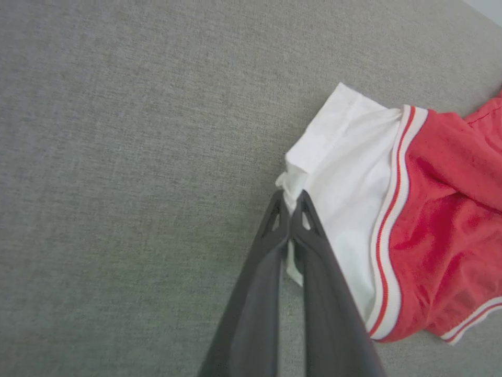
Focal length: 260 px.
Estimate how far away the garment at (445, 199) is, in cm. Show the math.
Actual size ≈ 16.1 cm
Edge pixels: (436, 112), (460, 338)
Apparent size = √((460 - 436)² + (338 - 112)²) = 227 px
Depth = focal length × actual size / apparent size = 260 × 16.1 / 227 = 18.4 cm
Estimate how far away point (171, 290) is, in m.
0.123
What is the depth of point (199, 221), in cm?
13.4
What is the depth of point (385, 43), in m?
0.223
